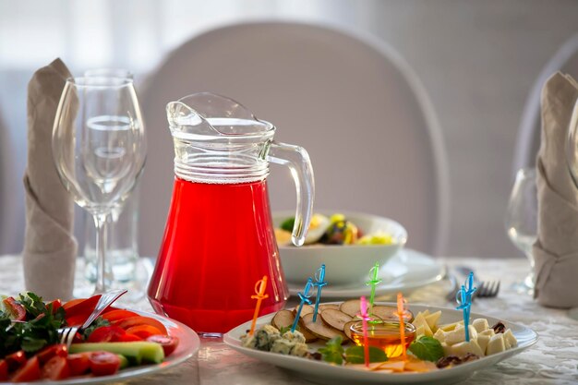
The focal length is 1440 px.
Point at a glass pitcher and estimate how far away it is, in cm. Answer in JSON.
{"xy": [223, 216], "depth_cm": 134.1}
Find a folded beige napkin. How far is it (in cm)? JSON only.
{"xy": [46, 194], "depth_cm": 147.2}
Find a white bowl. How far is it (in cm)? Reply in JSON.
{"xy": [341, 254], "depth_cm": 149.8}
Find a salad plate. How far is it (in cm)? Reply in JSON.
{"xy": [391, 276], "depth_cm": 157.2}
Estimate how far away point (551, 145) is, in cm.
149.4
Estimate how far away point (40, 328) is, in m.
1.205
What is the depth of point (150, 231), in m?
2.075
